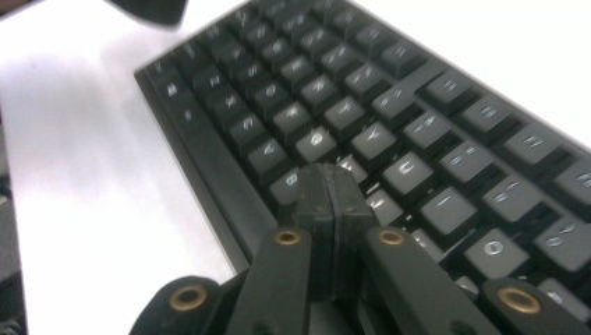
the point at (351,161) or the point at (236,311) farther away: point at (351,161)
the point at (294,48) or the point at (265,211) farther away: point at (294,48)
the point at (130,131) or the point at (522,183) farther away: point at (130,131)
